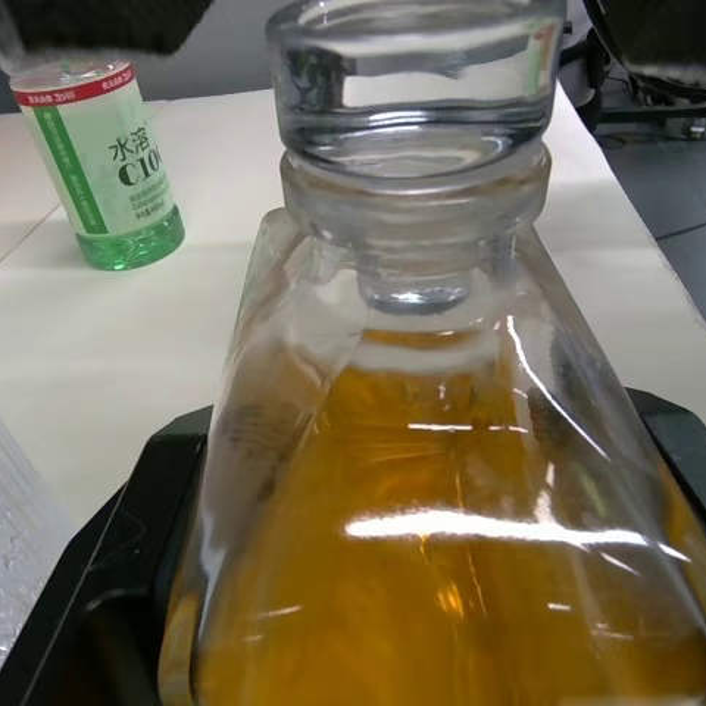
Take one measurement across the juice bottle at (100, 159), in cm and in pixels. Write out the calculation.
True span ~ 6.0 cm
Edge pixels: (50, 177), (156, 141)
Apparent span = sqrt((156 - 50)**2 + (177 - 141)**2) = 112 px
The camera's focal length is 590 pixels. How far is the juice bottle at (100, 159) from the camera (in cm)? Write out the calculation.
Depth = focal length * true span / apparent span = 590 * 6.0 / 112 = 31.6 cm
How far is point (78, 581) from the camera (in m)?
0.060
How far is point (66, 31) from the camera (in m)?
0.070
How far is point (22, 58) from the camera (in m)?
0.070
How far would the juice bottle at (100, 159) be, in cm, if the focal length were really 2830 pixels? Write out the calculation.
Depth = focal length * true span / apparent span = 2830 * 6.0 / 112 = 151.6 cm
